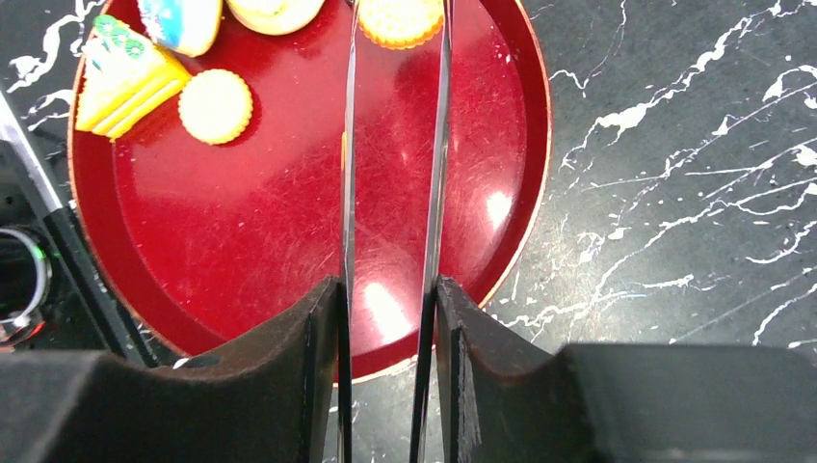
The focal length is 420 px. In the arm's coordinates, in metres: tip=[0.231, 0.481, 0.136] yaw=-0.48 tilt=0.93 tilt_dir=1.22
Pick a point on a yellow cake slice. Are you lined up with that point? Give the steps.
Yellow cake slice: at (125, 82)
Spot straight below the gripper: (424, 272)
Offset right in the image ≈ -0.177 m
Offset up in the image ≈ 0.117 m
Image right, in the arm's axes = (cos(yaw), sin(yaw)) = (cos(-0.48), sin(-0.48)) = (0.887, -0.462)
Image up, in the arm's axes = (-sin(yaw), cos(yaw)) = (0.462, 0.887)
Move = offset right * image right + offset up * image up = -0.177 * (0.887, -0.462) + 0.117 * (0.462, 0.887) = (-0.103, 0.186) m
New position = tip + move = (0.231, 0.481) + (-0.103, 0.186) = (0.128, 0.667) m
Distance to move = sqrt((-0.103)^2 + 0.186^2) = 0.213 m
Lined up (within 0.02 m)? 0.213 >= 0.02, so no
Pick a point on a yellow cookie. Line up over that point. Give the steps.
Yellow cookie: at (400, 19)
Spot straight below the gripper: (424, 272)
Offset right in the image ≈ 0.001 m
Offset up in the image ≈ 0.115 m
Image right, in the arm's axes = (cos(yaw), sin(yaw)) = (cos(-0.48), sin(-0.48)) = (0.887, -0.462)
Image up, in the arm's axes = (-sin(yaw), cos(yaw)) = (0.462, 0.887)
Move = offset right * image right + offset up * image up = 0.001 * (0.887, -0.462) + 0.115 * (0.462, 0.887) = (0.054, 0.102) m
New position = tip + move = (0.231, 0.481) + (0.054, 0.102) = (0.285, 0.583) m
Distance to move = sqrt(0.054^2 + 0.102^2) = 0.115 m
Lined up before moving (within 0.02 m)? 0.115 >= 0.02, so no
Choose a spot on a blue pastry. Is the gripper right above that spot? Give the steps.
Blue pastry: at (183, 19)
Spot straight below the gripper: (424, 272)
Offset right in the image ≈ -0.130 m
Offset up in the image ≈ 0.145 m
Image right, in the arm's axes = (cos(yaw), sin(yaw)) = (cos(-0.48), sin(-0.48)) = (0.887, -0.462)
Image up, in the arm's axes = (-sin(yaw), cos(yaw)) = (0.462, 0.887)
Move = offset right * image right + offset up * image up = -0.130 * (0.887, -0.462) + 0.145 * (0.462, 0.887) = (-0.048, 0.189) m
New position = tip + move = (0.231, 0.481) + (-0.048, 0.189) = (0.183, 0.670) m
Distance to move = sqrt((-0.048)^2 + 0.189^2) = 0.195 m
Lined up (within 0.02 m)? 0.195 >= 0.02, so no
